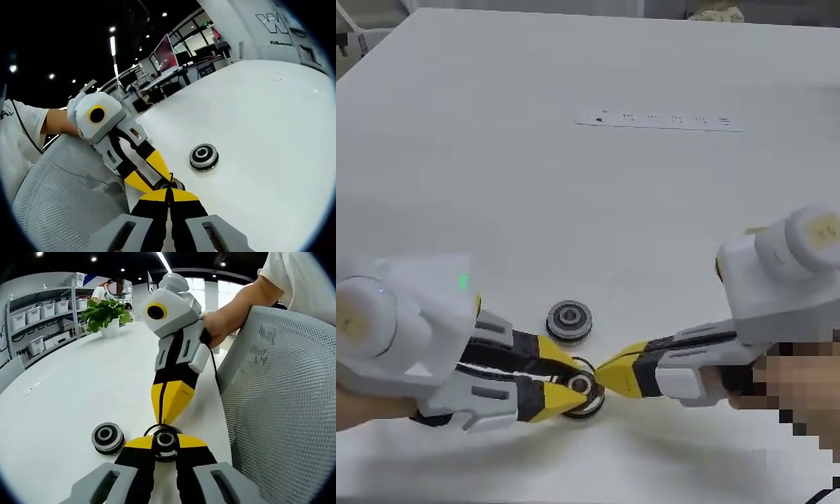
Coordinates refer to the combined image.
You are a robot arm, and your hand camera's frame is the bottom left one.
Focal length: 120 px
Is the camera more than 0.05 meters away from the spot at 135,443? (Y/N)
Y
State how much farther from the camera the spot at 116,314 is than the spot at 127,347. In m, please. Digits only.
0.192
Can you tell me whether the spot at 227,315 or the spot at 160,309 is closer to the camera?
spot at 160,309
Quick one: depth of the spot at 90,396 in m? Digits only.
0.217
